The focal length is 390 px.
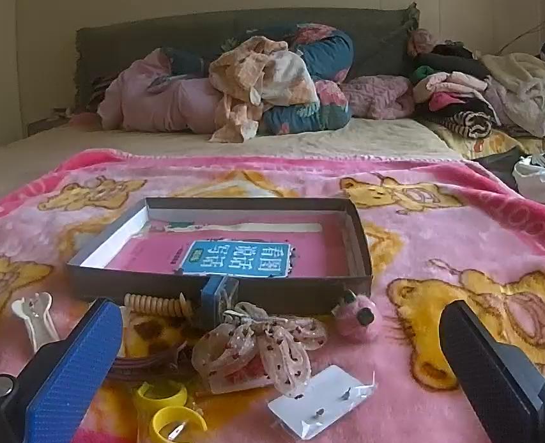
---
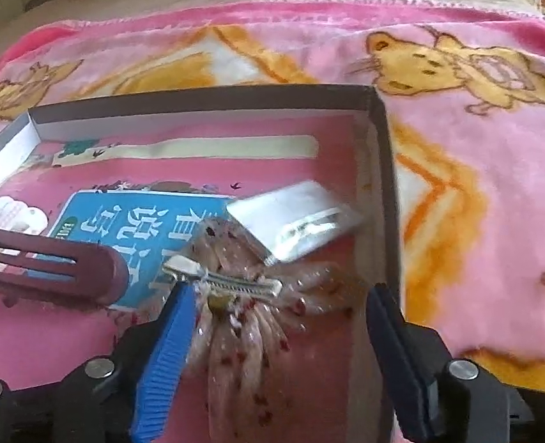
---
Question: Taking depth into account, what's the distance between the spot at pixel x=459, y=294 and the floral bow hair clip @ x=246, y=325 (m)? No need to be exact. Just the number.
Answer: 0.1

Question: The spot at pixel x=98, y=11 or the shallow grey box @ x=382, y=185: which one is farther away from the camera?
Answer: spot at pixel x=98, y=11

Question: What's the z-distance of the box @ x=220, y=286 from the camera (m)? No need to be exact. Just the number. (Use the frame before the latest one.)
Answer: 0.3

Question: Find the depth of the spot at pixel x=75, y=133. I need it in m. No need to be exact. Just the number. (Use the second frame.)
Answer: 0.3

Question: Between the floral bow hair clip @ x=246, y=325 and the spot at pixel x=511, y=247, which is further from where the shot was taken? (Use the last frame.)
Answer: spot at pixel x=511, y=247

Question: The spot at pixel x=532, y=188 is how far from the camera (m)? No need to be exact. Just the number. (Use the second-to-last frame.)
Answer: 1.2

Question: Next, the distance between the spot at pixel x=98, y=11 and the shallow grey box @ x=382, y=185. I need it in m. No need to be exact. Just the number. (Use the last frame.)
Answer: 1.1

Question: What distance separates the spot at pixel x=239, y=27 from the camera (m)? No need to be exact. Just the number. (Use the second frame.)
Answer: 0.5

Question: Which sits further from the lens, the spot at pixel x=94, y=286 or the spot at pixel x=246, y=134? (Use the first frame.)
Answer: spot at pixel x=246, y=134

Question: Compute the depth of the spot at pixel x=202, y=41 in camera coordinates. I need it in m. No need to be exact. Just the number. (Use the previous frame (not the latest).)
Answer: 2.1

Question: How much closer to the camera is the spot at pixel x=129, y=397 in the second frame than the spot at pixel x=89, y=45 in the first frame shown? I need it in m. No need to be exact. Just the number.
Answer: 2.1

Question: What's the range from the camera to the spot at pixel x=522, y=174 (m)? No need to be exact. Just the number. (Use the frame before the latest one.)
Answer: 1.3

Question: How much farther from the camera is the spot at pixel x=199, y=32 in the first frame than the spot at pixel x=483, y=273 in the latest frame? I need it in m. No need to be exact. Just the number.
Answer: 1.9

